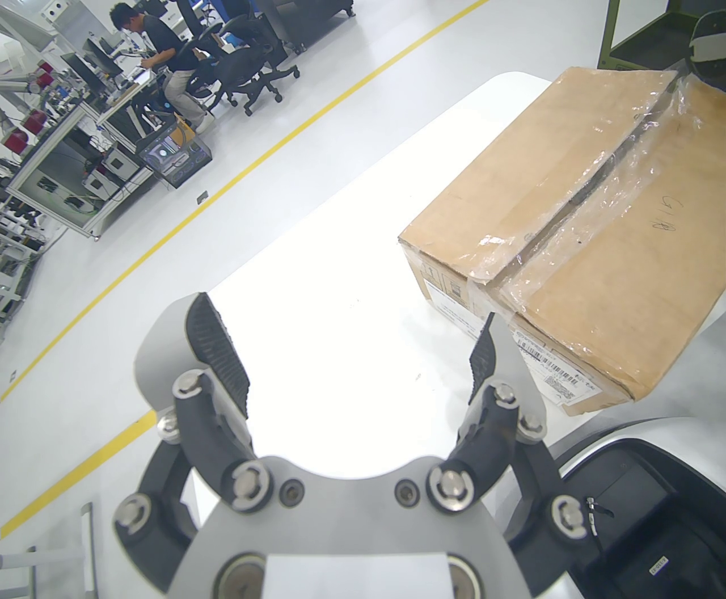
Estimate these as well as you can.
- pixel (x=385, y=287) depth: 47 cm
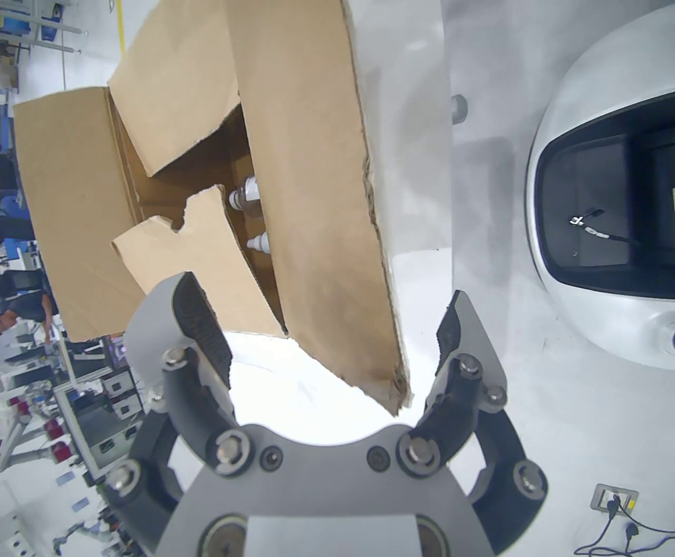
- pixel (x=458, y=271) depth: 82 cm
